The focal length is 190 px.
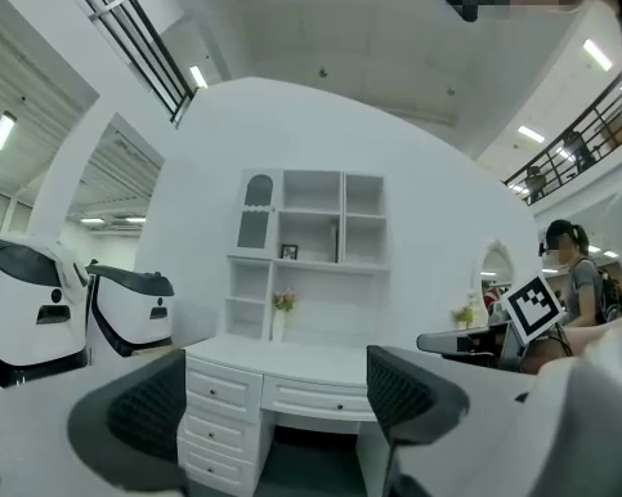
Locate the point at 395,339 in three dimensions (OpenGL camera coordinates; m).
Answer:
(0.599, -0.613, -1.237)

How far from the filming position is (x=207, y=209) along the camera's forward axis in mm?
1494

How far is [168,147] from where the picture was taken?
5.531ft

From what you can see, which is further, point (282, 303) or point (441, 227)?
point (441, 227)

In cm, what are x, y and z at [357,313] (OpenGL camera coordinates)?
(32.1, -43.6, -127.9)

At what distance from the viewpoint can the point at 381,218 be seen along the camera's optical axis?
3.953 ft

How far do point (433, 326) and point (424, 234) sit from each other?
67.3 cm

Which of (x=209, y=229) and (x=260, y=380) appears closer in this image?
(x=260, y=380)

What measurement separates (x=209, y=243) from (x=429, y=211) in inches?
70.32

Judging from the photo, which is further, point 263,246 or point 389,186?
point 389,186

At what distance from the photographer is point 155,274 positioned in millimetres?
980

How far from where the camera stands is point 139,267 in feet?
4.536

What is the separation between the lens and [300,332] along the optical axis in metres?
1.241

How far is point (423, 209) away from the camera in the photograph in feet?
4.870

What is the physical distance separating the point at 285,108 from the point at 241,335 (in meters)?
2.169

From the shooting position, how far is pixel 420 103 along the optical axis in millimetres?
3880

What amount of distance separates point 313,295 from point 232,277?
55.9 centimetres

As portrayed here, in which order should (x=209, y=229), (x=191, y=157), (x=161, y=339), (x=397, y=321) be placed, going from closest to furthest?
(x=161, y=339), (x=397, y=321), (x=209, y=229), (x=191, y=157)

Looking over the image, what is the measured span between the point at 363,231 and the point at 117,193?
413.8 cm

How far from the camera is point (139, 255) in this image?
1.413 m

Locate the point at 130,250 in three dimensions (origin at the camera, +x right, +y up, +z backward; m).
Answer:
(-4.482, -0.004, -3.633)

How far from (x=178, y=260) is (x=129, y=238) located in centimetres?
425.9

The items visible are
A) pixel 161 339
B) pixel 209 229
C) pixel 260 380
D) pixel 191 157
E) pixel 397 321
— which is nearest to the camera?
pixel 260 380
